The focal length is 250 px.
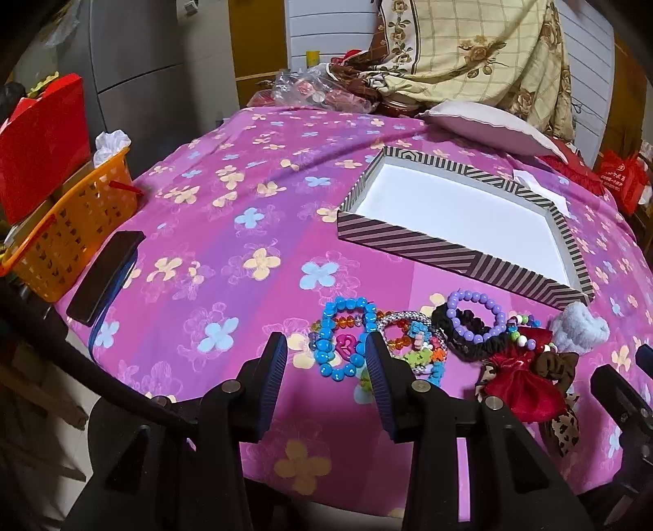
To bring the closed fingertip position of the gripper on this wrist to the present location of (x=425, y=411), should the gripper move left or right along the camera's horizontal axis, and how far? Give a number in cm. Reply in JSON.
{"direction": "right", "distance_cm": 3.0}

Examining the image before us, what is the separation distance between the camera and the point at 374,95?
2.519ft

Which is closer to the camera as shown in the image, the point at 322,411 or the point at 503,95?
the point at 322,411

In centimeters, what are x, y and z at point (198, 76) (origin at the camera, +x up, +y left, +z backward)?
(126.6, 82.7, -107.4)

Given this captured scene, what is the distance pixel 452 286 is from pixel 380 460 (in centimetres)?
17.6

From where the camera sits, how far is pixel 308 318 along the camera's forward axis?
0.702 feet

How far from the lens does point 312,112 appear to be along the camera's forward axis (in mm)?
707

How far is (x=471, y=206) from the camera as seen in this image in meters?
0.326

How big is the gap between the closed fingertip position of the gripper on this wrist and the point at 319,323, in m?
0.066

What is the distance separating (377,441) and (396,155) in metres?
0.415

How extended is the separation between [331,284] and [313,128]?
51.0 centimetres

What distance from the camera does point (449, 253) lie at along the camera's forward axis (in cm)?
22.7

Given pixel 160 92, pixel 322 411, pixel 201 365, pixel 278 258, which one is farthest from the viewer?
pixel 160 92

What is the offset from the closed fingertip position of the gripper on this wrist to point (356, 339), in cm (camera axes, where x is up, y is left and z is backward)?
(-1.7, -2.4, -6.5)

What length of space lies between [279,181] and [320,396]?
314mm

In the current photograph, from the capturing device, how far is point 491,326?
0.199m

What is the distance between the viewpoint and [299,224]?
300 millimetres

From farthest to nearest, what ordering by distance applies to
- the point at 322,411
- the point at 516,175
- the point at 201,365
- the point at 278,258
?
the point at 516,175, the point at 278,258, the point at 201,365, the point at 322,411

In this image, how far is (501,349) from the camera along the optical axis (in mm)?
158

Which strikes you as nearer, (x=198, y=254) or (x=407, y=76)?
(x=198, y=254)

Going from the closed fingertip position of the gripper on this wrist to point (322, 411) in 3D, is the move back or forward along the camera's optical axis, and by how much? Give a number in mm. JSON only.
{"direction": "forward", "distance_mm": 31}

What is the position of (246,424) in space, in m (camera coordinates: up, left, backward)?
(-0.046, 0.025, -0.064)

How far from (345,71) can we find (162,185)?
86.1cm

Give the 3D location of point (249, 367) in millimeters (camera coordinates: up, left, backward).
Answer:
(-36, 30, -91)

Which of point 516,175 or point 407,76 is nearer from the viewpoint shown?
point 516,175

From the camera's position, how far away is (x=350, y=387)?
0.173m

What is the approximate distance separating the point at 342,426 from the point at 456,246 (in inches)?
7.34
